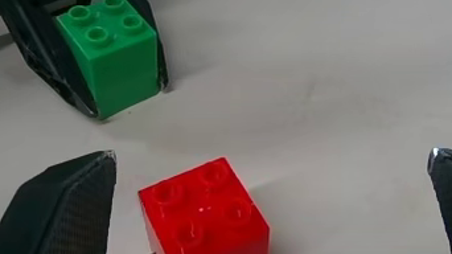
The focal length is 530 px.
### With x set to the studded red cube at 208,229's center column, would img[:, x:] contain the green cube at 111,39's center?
no

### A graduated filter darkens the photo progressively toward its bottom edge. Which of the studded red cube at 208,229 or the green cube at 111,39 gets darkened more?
the studded red cube

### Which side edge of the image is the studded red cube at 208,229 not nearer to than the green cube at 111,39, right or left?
left

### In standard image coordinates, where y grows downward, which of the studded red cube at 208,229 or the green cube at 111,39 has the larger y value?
the studded red cube

